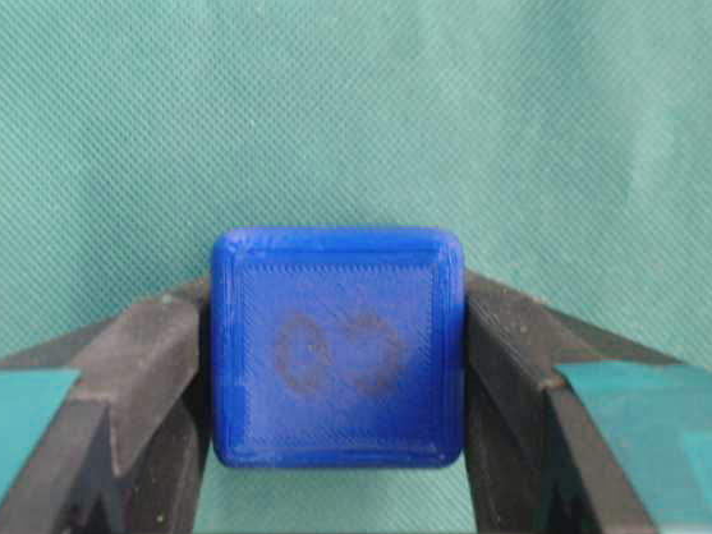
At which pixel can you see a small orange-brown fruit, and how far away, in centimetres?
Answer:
No small orange-brown fruit in view, so I can't say.
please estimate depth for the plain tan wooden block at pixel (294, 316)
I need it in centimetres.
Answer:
No plain tan wooden block in view, so I can't say.
Say how much deeper point (249, 127) sits than the blue block at pixel (336, 346). I need it in centimetres.
Answer:
4.1 centimetres
How much is the distance from point (708, 134) to point (329, 378) in centimetres?
Answer:
10.3 centimetres
Report the depth value at point (467, 286). I need it in centimetres.
Answer:
14.5 centimetres
